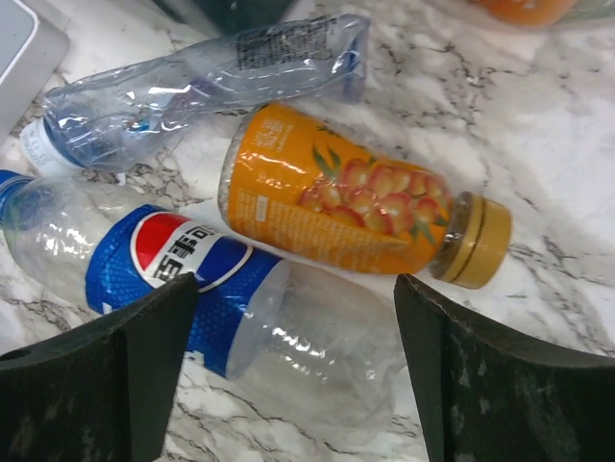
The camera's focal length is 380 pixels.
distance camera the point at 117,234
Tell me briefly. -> That's 16.3 centimetres.
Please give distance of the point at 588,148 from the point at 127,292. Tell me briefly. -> About 22.5 centimetres, straight-line.
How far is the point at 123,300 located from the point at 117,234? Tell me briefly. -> approx 2.9 centimetres
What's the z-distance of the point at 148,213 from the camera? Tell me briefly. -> Around 16.9 centimetres.
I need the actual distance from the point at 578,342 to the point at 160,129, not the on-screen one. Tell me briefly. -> About 22.4 centimetres, straight-line.
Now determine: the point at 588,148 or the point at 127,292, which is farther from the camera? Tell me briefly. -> That's the point at 588,148.
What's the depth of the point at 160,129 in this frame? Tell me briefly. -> I'd estimate 17.8 centimetres.
